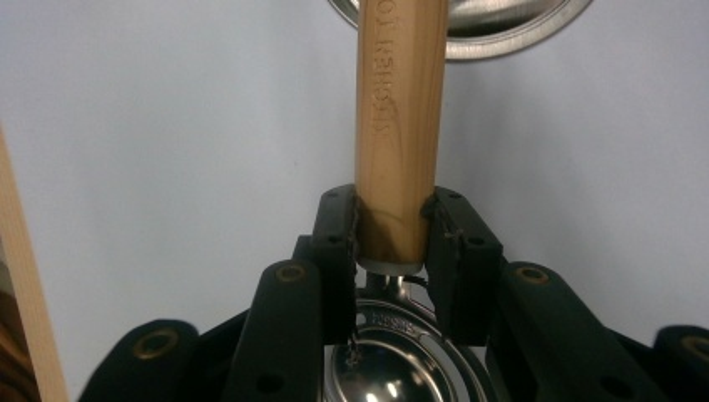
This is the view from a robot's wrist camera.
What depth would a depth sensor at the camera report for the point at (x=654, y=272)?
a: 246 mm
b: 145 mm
b
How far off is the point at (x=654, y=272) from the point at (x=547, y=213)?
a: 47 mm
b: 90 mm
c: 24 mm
a
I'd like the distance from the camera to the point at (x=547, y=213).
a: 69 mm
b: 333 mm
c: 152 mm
c
